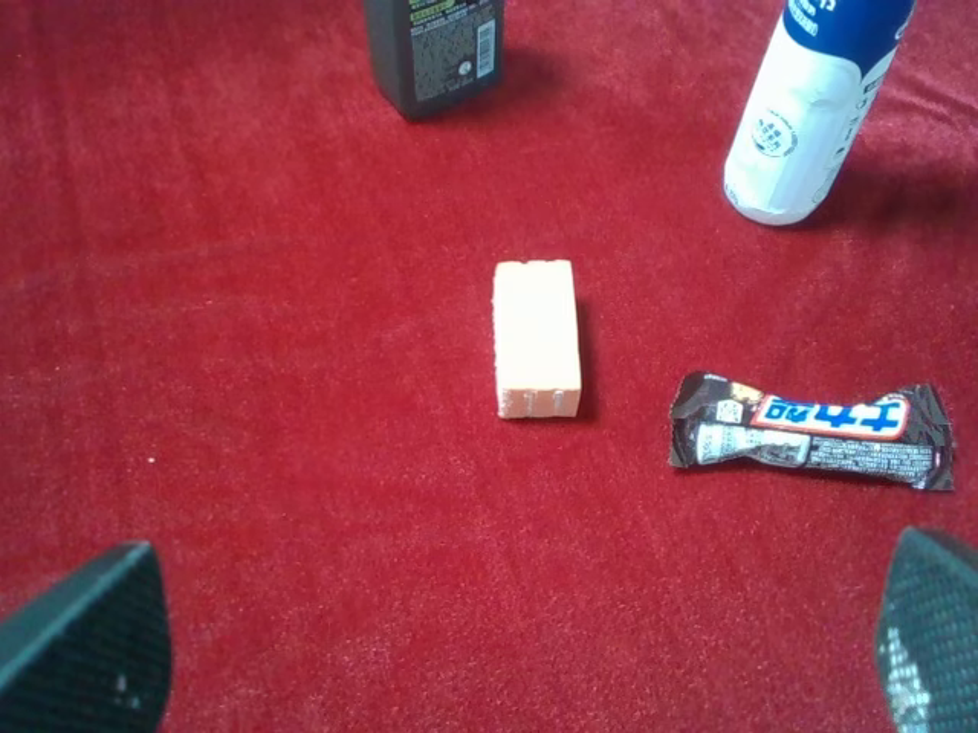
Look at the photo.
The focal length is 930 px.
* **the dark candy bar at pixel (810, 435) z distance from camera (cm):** 37.5
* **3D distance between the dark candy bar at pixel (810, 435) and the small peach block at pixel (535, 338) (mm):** 117
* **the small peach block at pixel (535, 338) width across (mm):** 35
